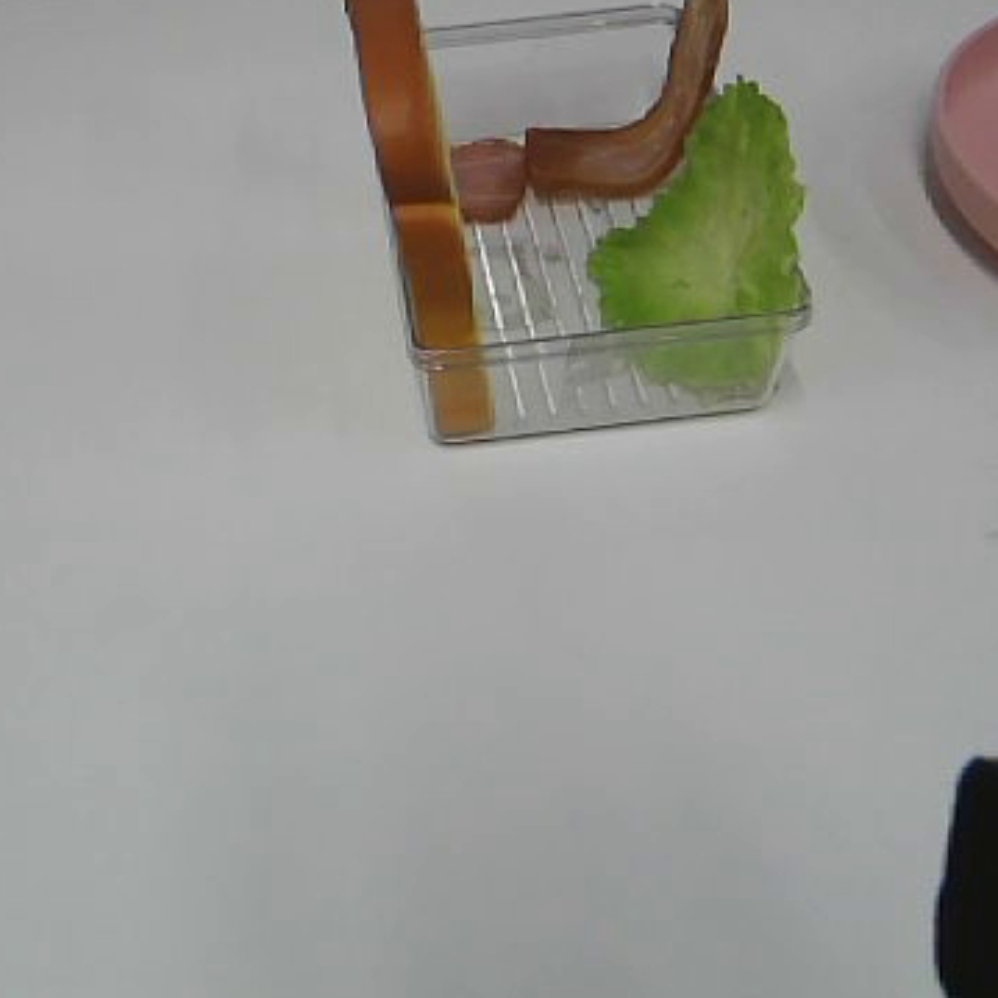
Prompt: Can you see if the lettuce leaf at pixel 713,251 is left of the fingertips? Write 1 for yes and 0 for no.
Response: 0

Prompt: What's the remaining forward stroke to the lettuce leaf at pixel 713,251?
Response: 41.1 centimetres

